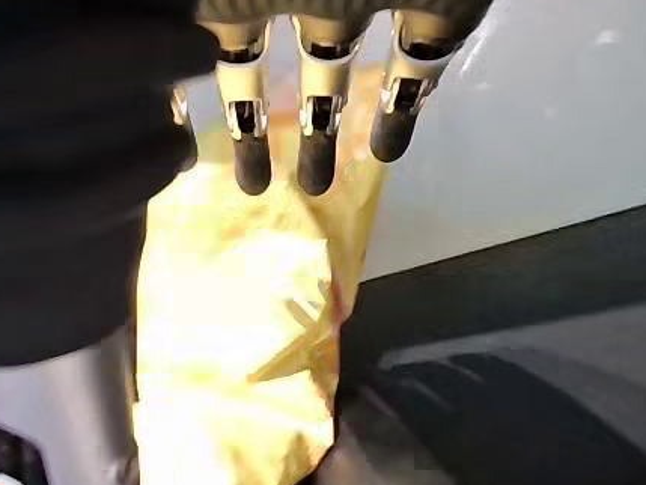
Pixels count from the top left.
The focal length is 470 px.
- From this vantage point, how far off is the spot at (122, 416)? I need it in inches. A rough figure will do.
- Looks like 3 in.
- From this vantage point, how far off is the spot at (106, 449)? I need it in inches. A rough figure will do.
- Looks like 3 in.
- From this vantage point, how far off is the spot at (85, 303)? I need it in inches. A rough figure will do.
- Looks like 2 in.
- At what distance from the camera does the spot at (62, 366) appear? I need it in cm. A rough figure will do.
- It's about 6 cm away.
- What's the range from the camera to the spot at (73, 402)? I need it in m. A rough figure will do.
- The spot at (73, 402) sits about 0.07 m away.
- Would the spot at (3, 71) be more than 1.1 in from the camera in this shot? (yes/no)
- yes
